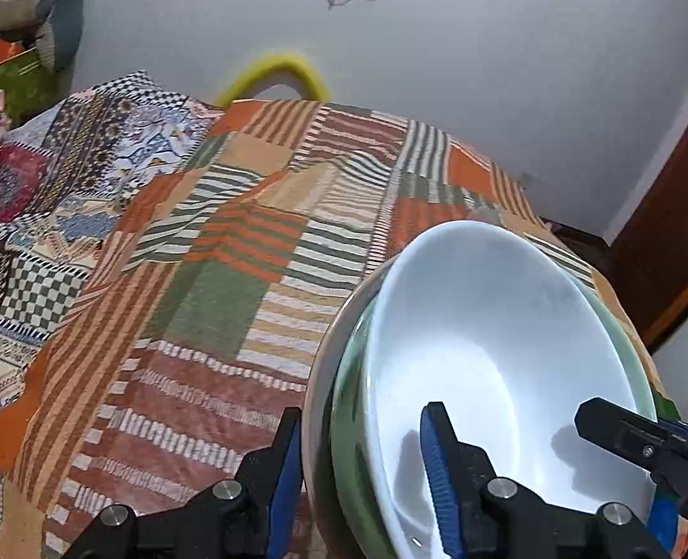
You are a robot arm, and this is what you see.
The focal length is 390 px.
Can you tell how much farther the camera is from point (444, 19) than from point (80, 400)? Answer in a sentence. It's 98 cm farther away.
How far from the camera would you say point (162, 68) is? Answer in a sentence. That's 126 cm.
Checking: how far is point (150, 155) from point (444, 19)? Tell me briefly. Just about 123 cm.
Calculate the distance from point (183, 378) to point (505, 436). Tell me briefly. Roughly 24 cm.
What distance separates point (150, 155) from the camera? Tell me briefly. Close to 66 cm.
